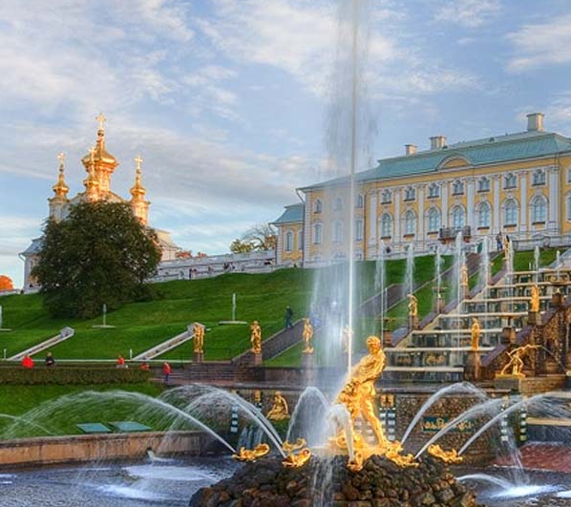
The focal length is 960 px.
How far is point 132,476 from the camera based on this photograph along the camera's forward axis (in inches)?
876

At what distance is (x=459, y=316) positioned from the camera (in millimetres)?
37499

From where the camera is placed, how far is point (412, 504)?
1467 cm

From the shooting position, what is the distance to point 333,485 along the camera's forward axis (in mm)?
14596

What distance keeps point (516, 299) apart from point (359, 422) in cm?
2306

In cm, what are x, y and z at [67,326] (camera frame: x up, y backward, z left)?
(-436, -5871, 1309)

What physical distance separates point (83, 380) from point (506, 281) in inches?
832

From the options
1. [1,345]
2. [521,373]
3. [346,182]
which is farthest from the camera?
[1,345]

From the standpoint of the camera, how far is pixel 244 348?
42429mm

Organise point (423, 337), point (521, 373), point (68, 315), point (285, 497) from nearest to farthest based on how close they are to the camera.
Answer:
point (285, 497), point (521, 373), point (423, 337), point (68, 315)

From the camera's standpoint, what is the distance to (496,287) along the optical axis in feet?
137

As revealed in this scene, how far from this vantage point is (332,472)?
14791 mm

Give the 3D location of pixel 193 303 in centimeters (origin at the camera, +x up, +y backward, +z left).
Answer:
(-313, -6112, 579)

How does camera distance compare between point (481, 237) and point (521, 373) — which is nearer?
point (521, 373)

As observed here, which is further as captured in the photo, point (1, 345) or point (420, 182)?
point (420, 182)

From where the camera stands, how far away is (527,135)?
74.7 meters

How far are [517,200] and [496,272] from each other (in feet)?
72.1

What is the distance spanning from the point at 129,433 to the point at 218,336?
20.1m

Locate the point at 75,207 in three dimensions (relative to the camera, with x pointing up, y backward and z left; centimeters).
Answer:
(304, -6480, 1389)

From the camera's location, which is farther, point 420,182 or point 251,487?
point 420,182

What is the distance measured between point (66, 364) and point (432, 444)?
21.1 meters

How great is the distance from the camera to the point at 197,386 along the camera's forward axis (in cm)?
3235

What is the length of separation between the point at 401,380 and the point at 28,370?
11.8m
